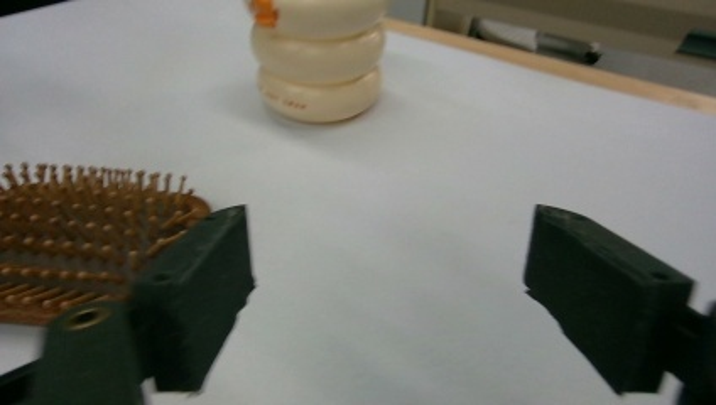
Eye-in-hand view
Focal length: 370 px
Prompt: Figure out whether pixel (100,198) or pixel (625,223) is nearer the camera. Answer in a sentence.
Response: Pixel (100,198) is closest.

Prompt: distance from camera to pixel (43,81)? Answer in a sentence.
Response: I'd estimate 0.326 metres.

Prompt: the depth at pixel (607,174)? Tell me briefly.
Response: About 0.256 metres from the camera.

